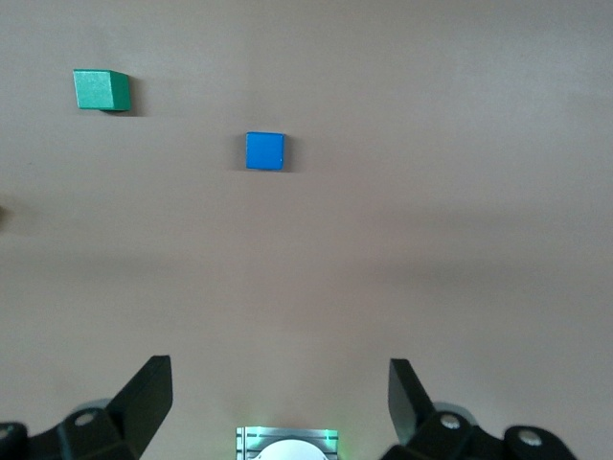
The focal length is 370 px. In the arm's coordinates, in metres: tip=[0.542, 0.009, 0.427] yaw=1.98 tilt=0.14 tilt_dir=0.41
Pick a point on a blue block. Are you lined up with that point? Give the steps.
Blue block: pixel (264, 146)
Where the gripper would land: (299, 199)
Error right in the picture ≈ -0.045 m
Error up in the picture ≈ 0.084 m
Picture right, in the arm's axes = (cos(yaw), sin(yaw)) = (cos(1.98), sin(1.98)) = (-0.398, 0.917)
Picture up, in the arm's axes = (-sin(yaw), cos(yaw)) = (-0.917, -0.398)
Move = error right × picture right + error up × picture up = -0.045 × (-0.398, 0.917) + 0.084 × (-0.917, -0.398) = (-0.059, -0.075) m
New position = tip + move = (0.542, 0.009) + (-0.059, -0.075) = (0.483, -0.066) m
Distance to move = √((-0.059)² + (-0.075)²) = 0.095 m
Lined up (within 0.02 m)? 0.095 ≥ 0.02, so no
